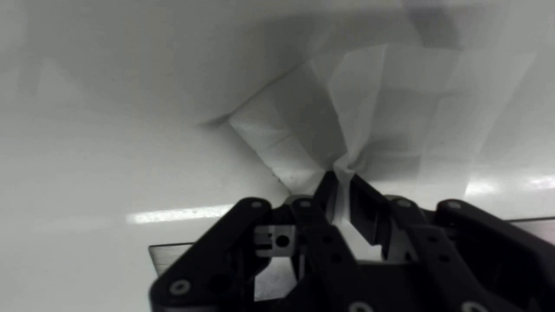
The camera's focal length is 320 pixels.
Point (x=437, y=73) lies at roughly 14.5 cm from the camera.
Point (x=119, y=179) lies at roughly 18.7 cm from the camera.
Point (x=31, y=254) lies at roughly 22.0 cm from the camera.
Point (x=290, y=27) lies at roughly 14.5 cm from the camera.
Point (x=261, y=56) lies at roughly 15.1 cm from the camera.
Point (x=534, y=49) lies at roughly 13.5 cm from the camera.
